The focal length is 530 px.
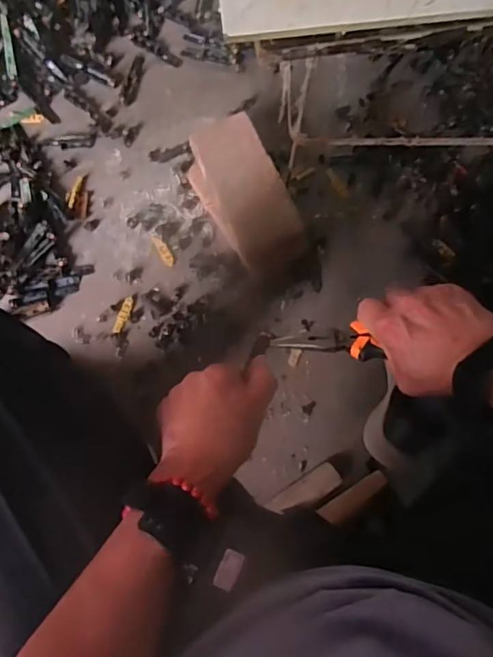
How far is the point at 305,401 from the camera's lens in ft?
2.615

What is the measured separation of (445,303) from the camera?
39.7 cm

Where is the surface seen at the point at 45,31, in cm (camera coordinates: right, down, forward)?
(-32.8, -48.6, 86.1)

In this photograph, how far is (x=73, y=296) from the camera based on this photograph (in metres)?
0.823

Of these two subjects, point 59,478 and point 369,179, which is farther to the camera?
point 369,179

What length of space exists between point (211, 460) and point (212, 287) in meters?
0.499

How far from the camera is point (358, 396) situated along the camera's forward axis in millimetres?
800

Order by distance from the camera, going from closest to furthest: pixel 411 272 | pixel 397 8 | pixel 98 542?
pixel 98 542 < pixel 397 8 < pixel 411 272

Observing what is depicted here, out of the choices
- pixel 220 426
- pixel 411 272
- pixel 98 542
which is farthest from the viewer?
pixel 411 272

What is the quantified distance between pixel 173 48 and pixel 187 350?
0.526 m

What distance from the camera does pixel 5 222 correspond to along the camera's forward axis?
0.826m

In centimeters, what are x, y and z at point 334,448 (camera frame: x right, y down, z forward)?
(13.1, 17.8, 78.4)

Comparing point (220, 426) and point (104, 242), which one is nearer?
point (220, 426)

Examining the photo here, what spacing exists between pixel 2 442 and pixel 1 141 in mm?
696

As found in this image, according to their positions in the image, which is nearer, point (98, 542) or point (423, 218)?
point (98, 542)

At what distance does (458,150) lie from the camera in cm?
85.6

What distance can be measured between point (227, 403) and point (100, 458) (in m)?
0.099

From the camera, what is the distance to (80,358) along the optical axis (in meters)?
0.796

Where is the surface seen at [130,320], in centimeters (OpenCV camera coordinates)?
(-18.0, -1.2, 81.7)

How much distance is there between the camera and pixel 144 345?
0.807m

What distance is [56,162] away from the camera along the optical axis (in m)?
0.859

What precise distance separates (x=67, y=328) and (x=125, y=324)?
0.287 feet

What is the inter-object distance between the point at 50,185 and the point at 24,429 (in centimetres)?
60.6
